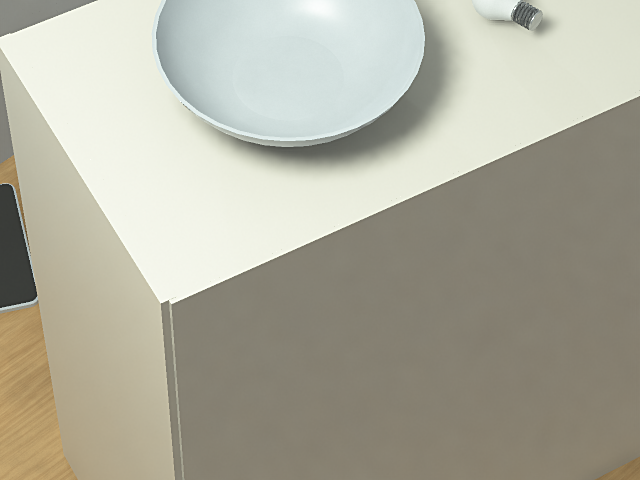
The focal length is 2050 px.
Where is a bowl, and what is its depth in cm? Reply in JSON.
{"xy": [288, 64], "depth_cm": 146.1}
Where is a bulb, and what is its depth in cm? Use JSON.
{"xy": [509, 11], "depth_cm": 147.2}
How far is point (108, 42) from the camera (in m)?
1.476
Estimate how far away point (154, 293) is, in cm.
134.6
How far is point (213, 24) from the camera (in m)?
1.467
